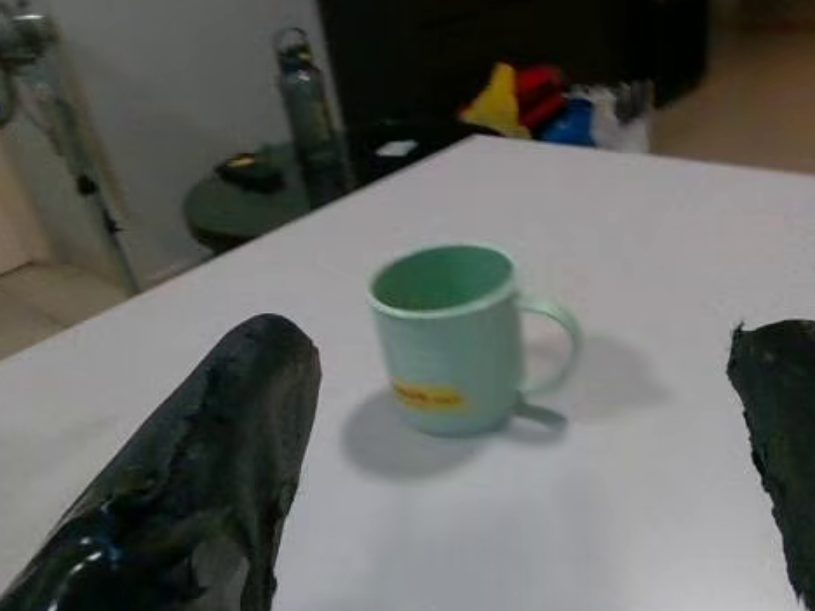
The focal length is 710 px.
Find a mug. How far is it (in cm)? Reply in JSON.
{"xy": [451, 335], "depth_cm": 31.1}
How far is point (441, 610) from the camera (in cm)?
27.1
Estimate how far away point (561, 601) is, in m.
0.268
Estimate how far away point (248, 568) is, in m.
0.072
